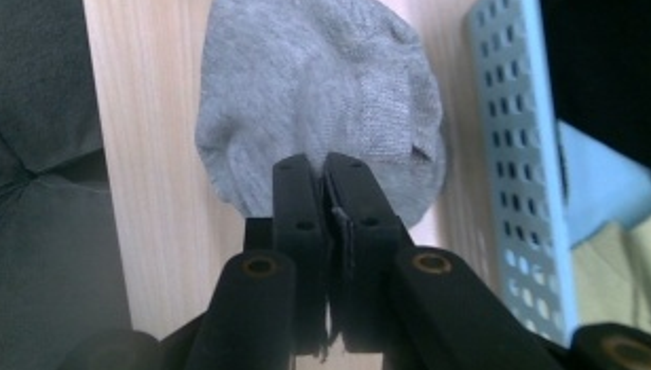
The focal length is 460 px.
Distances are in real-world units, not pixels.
Prompt: Measure the straight-line distance from point (387, 318) to point (39, 176).
Response: 41.0 cm

Prompt: What's the as-the-crow-flies distance from point (269, 311) to point (573, 208)?
Response: 24.4 cm

Prompt: Pick the nearer of point (269, 311) and point (13, 299).
Response: point (269, 311)

Prompt: Can you tell how far point (39, 176) is from the camera?
Response: 38.9 cm

Prompt: distance camera point (387, 318)
Response: 8.1 cm

Prompt: What's the camera's distance to point (573, 208)?
Response: 26.2 cm

